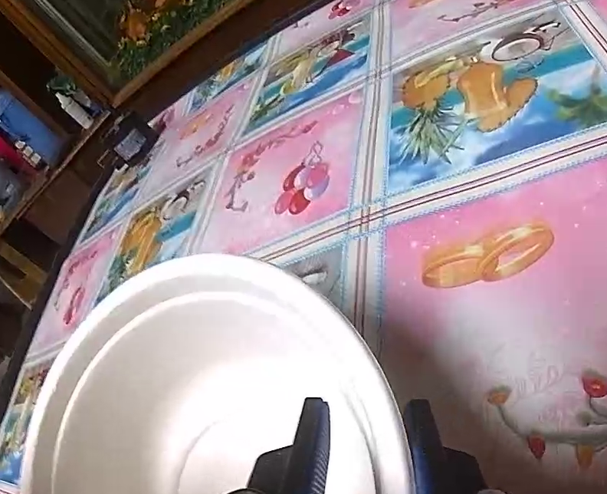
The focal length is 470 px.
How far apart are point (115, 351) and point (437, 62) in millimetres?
252

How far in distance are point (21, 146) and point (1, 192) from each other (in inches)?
7.94

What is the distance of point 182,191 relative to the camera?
40.5cm

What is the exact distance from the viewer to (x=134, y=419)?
0.18 metres

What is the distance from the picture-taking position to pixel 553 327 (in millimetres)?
136

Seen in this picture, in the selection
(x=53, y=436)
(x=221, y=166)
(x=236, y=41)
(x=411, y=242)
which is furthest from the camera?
(x=236, y=41)

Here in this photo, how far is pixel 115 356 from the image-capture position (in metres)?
0.17

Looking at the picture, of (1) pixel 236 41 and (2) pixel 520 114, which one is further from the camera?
(1) pixel 236 41

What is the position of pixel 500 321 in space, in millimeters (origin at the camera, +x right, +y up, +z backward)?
(67, -25, -150)

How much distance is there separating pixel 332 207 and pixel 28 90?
1.62m

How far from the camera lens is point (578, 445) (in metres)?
0.11

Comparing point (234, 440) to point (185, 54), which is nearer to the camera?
point (234, 440)

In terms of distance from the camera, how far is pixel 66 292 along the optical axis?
1.555ft

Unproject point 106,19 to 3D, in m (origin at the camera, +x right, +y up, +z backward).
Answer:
(-0.640, 0.726, -1.289)

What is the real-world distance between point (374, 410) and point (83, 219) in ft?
1.98

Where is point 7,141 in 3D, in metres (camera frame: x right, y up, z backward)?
(-1.256, 0.465, -1.675)

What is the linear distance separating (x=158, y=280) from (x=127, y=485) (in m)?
0.09

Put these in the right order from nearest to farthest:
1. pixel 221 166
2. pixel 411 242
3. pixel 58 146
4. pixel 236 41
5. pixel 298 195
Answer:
pixel 411 242
pixel 298 195
pixel 221 166
pixel 236 41
pixel 58 146

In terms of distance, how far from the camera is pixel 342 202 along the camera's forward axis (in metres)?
0.25

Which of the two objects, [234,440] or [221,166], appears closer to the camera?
[234,440]

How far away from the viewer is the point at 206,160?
1.352ft

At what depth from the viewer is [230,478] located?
0.539 feet

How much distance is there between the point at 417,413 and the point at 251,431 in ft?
0.28
